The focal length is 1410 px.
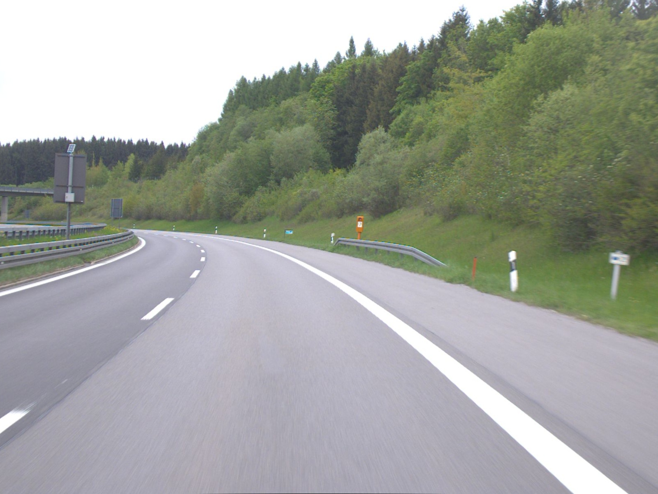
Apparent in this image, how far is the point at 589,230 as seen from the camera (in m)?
46.5

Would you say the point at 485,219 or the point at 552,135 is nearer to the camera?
the point at 552,135

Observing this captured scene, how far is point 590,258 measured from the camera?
44.9m

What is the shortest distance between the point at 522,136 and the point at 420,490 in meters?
64.7

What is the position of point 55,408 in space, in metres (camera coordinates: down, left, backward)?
(1.34, 2.29, -11.77)

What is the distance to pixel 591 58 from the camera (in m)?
69.8

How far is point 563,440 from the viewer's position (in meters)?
10.0

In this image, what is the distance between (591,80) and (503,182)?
29.4ft

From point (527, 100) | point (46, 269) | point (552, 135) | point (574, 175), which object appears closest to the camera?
point (46, 269)

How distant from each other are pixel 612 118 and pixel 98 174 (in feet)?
87.9

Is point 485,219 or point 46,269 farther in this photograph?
point 485,219

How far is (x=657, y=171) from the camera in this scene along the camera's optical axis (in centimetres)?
3644

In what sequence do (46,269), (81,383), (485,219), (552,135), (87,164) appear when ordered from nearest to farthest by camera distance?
(81,383) < (46,269) < (552,135) < (87,164) < (485,219)

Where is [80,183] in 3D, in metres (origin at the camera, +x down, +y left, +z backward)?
(-2.93, 11.49, -65.05)

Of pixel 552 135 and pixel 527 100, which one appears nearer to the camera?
pixel 552 135

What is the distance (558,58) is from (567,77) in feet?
3.86

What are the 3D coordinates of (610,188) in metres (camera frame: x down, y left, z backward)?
(-1.88, -9.11, -45.78)

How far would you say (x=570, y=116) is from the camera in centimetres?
6147

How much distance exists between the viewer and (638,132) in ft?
148

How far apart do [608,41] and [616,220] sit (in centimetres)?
1970

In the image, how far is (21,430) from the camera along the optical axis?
10385 millimetres

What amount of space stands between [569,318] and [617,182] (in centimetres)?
1683

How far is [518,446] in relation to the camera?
9.74 m
